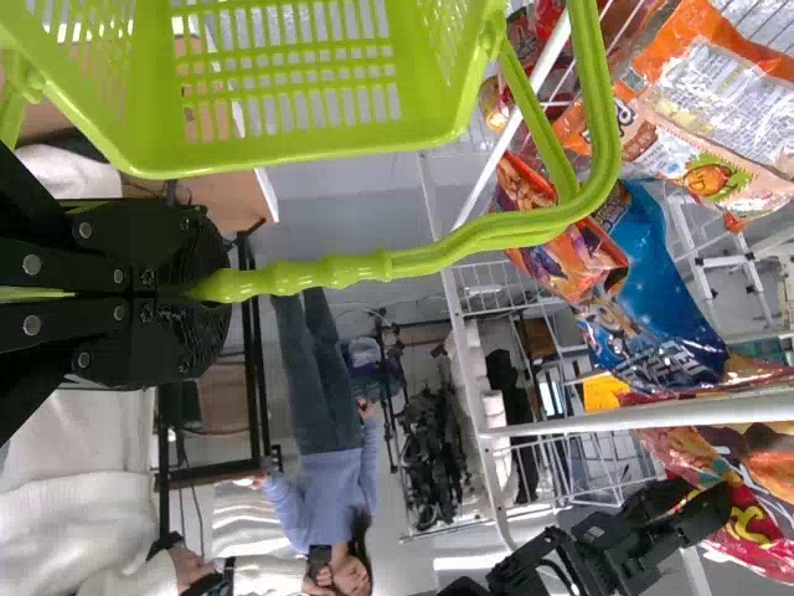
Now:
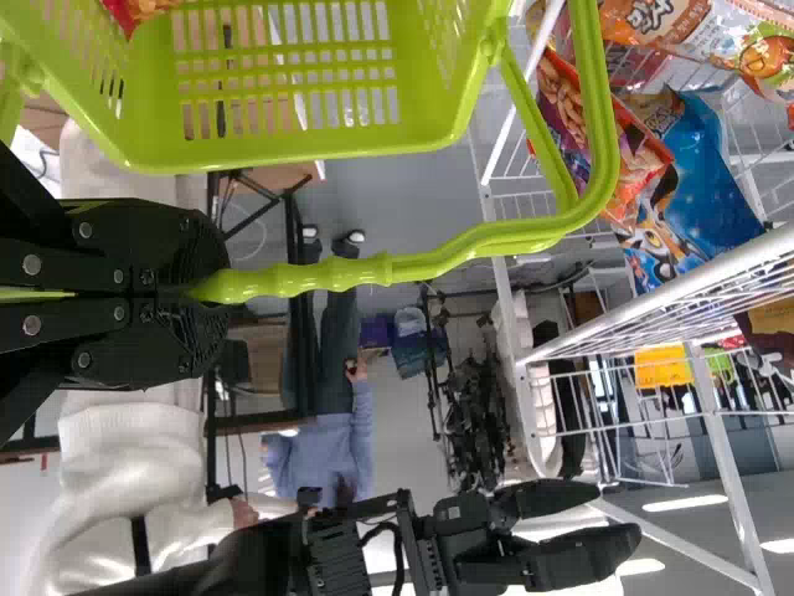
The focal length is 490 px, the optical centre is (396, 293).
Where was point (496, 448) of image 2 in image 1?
[454, 479]
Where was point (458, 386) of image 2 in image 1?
[414, 417]
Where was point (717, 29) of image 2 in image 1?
[663, 154]
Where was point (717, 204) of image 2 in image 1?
[665, 294]
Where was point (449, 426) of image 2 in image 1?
[406, 458]
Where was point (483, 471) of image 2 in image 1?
[441, 502]
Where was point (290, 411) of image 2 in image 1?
[246, 461]
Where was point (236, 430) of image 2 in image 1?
[189, 482]
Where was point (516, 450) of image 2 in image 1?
[473, 478]
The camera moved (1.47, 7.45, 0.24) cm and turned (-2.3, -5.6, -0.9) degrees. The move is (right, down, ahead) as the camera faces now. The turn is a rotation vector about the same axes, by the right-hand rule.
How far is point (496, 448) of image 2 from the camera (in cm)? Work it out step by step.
In image 1: (454, 479)
Lens distortion: small
Without the rotation = (454, 479) rotated by (2.3, 5.6, 0.9) degrees = (499, 461)
Disparity in y = 461 - 448 = 13 px
Pixels from centre = 461 - 293 = 168 px
Depth = (focal length * move down - pixels from centre * move ahead) / disparity = (490 * 7.45 - 168 * 0.24) / 13 = (3650.5 - 40.32) / 13 = 3610.18 / 13 = 277.7 cm
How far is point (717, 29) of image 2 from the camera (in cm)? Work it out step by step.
In image 1: (663, 154)
Lens distortion: small
Without the rotation = (663, 154) rotated by (2.3, 5.6, 0.9) degrees = (735, 128)
Disparity in y = 128 - 29 = 99 px
Pixels from centre = 128 - 293 = -165 px
Depth = (focal length * move down - pixels from centre * move ahead) / disparity = (490 * 7.45 - (-165) * 0.24) / 99 = (3650.5 - (-39.6)) / 99 = 3690.1 / 99 = 37.3 cm
